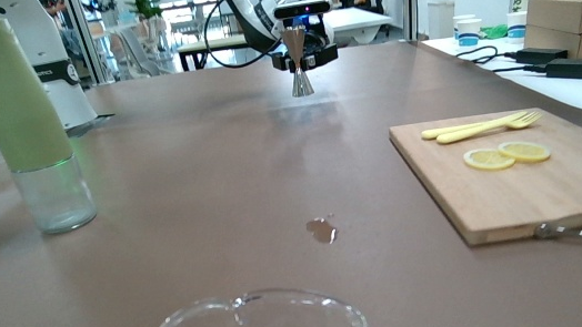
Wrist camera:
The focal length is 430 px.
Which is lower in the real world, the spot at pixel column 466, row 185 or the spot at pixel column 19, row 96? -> the spot at pixel column 466, row 185
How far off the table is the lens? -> 228mm
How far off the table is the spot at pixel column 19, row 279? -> 0mm
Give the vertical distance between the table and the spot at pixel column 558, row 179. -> 18mm
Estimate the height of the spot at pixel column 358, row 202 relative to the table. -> 0mm
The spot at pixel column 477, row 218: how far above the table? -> 17mm
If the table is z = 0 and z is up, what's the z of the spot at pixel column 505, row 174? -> 18mm
